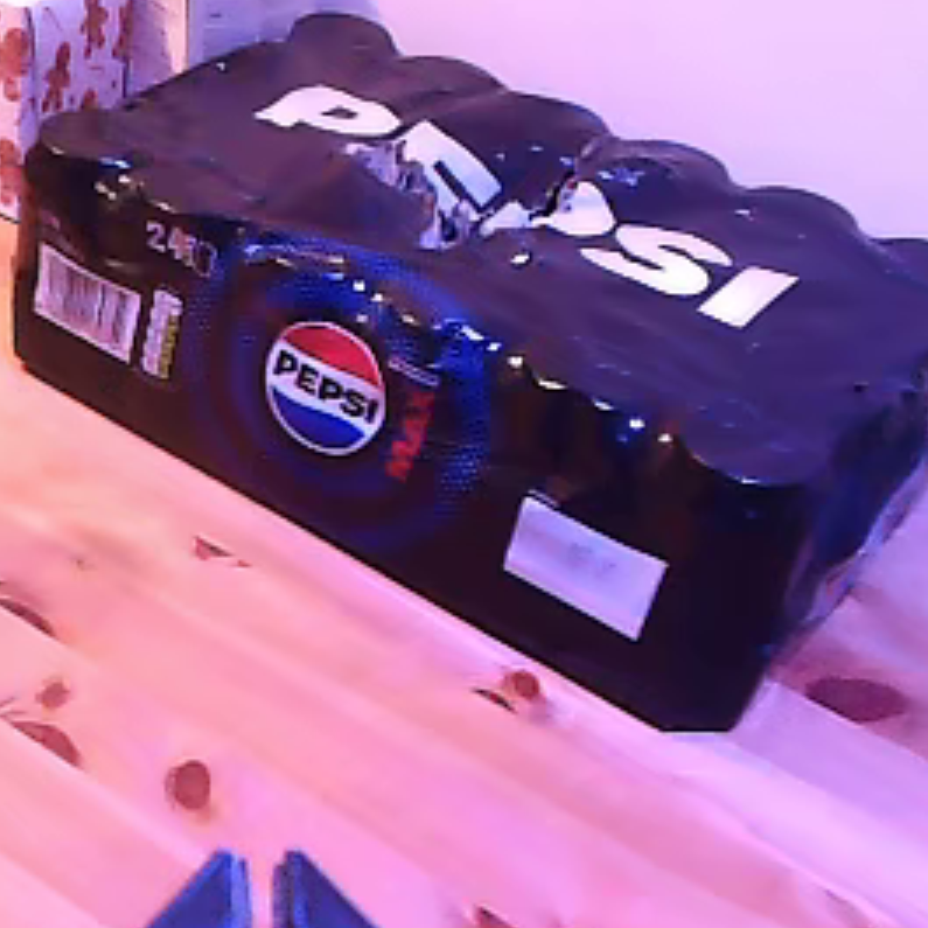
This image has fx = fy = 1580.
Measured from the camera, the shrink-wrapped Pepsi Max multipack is 0.590 metres away.
